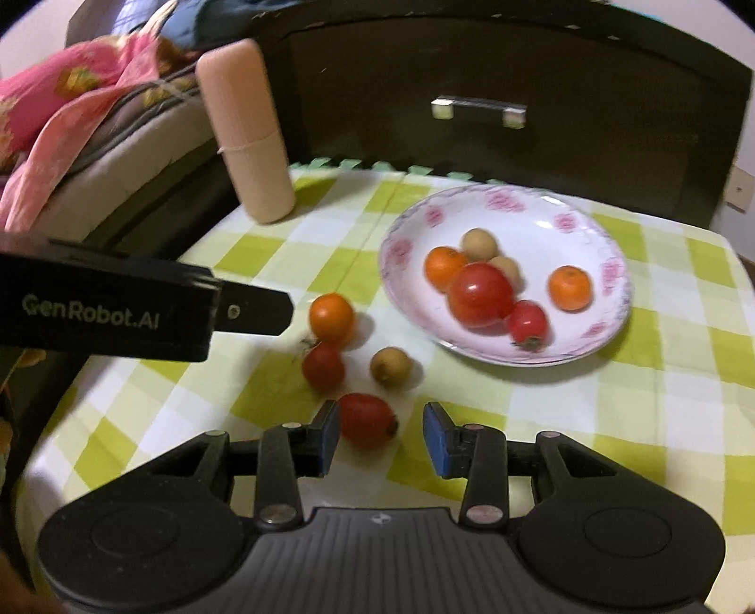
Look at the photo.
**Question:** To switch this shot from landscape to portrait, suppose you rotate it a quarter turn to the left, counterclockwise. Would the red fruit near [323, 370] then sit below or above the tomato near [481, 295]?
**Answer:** below

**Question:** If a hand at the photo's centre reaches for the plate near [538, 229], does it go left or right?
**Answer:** right

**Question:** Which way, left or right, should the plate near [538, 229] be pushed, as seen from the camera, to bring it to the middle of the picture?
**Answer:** left

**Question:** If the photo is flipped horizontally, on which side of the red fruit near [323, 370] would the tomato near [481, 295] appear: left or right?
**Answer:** left

